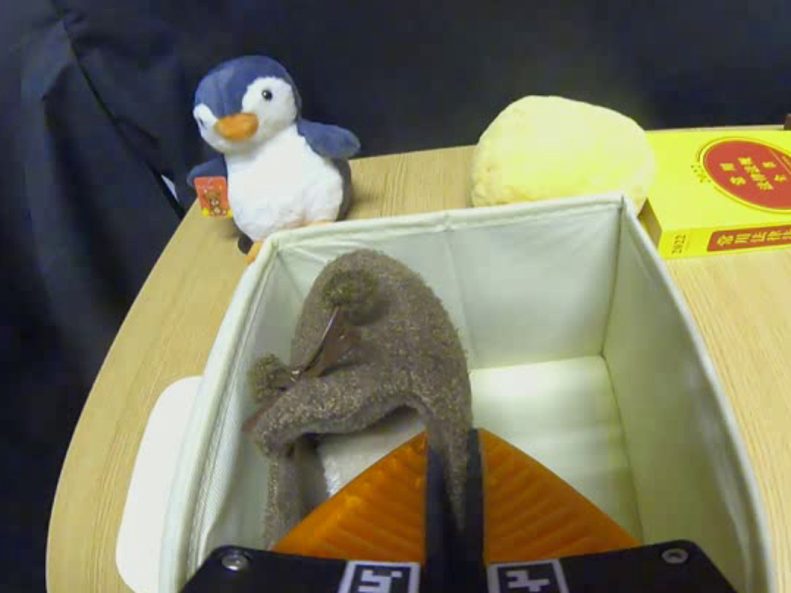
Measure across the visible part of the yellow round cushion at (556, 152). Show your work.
True size ≈ 15.3 cm
Edges: (475, 149), (654, 156)
Size in the image = √((654 - 475)² + (156 - 149)²) = 179 px
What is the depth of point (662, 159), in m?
0.460
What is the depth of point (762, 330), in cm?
32.4
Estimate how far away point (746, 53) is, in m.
0.537
